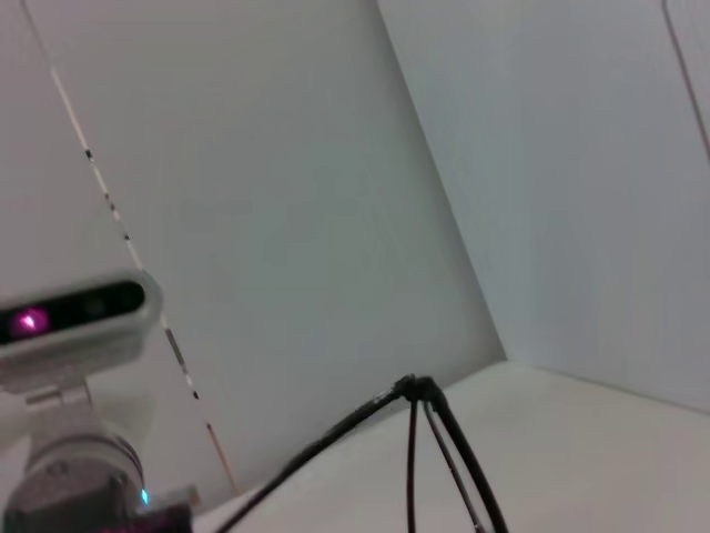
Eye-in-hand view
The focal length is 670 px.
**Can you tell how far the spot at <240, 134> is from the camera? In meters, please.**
0.747 m.

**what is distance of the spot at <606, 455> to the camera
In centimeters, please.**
59.7 cm.

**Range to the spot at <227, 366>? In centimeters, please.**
77.3 cm.

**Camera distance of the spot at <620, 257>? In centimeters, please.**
62.3 cm.

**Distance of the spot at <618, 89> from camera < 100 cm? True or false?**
True.

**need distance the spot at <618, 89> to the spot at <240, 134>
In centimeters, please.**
39.7 cm.

